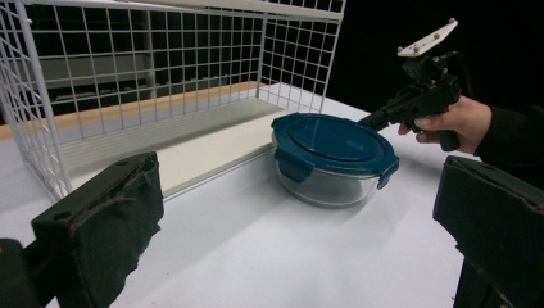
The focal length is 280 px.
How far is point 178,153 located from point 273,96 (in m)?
0.335

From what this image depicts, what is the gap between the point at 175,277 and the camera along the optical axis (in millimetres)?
225

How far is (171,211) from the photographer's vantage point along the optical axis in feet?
0.950

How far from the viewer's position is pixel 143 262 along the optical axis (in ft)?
0.765

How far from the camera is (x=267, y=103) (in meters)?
0.573

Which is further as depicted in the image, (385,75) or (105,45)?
(385,75)

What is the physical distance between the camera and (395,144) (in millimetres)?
518

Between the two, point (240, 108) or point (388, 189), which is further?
point (240, 108)

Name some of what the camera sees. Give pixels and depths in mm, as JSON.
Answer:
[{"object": "container", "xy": [330, 158], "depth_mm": 306}]

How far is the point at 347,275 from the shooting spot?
0.822 ft

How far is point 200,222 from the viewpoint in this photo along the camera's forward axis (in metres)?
0.281

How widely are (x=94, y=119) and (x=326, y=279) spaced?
40.6 centimetres

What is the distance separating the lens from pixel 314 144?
0.325 meters

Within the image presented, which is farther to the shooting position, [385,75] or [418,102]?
[385,75]

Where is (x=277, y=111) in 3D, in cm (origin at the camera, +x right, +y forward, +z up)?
(1.1, 54.1, 8.4)

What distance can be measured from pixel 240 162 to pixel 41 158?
8.40 inches

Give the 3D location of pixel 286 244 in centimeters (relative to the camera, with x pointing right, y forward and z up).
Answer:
(1.4, 27.3, -8.8)

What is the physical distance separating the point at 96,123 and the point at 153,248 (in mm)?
268
